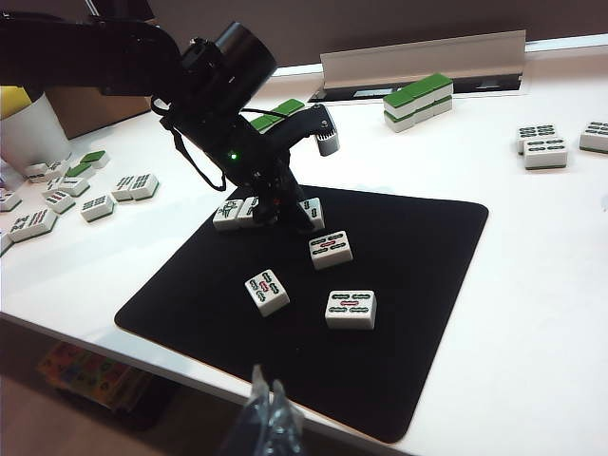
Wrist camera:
Prompt: Along the approach direction, how far is the white tile seen at (269, 294) past the fingertips?
a. 7.4 inches
b. 10.9 inches
Response: b

Prompt: Find the left/right offset of the white tile seen at (269, 294) relative to the tips of the gripper.
a. 1.5 inches right
b. 1.5 inches left
Response: b

